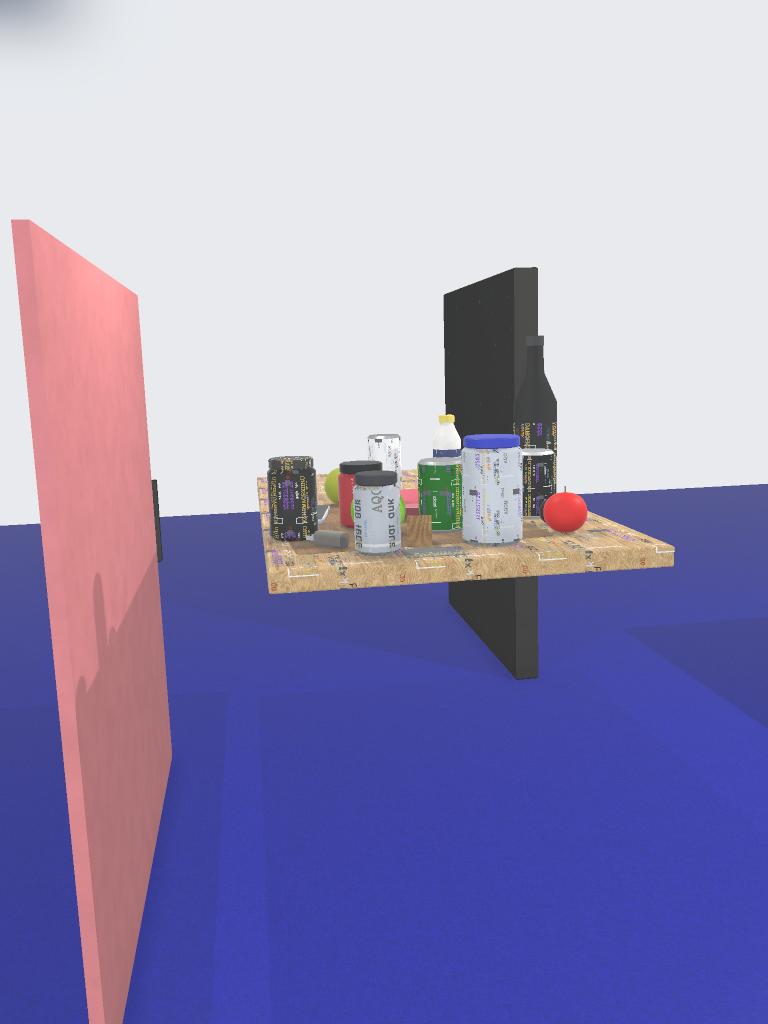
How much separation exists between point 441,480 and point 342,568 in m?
0.267

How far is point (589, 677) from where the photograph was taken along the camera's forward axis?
265.0 centimetres

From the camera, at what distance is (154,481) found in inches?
172.48

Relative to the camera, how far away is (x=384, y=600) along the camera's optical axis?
3.589 metres

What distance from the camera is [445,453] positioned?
1.659 meters

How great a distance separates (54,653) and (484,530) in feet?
1.932

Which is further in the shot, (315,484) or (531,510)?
(531,510)

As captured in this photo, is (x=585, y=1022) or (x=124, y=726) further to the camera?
(x=124, y=726)

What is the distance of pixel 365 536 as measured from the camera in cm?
118.1

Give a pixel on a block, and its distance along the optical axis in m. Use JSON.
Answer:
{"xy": [419, 530], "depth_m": 1.242}

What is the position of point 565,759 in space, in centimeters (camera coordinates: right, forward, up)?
(44.2, 211.0, -60.3)

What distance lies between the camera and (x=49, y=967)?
4.671 ft

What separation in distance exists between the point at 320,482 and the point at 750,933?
47.30 inches

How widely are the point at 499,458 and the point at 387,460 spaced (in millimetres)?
516

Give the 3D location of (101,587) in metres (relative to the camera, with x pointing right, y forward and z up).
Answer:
(-0.432, 1.325, -0.115)

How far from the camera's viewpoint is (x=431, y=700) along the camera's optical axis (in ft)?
8.222

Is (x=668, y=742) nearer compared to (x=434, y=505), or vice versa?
(x=434, y=505)

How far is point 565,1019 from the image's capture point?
1.278 metres
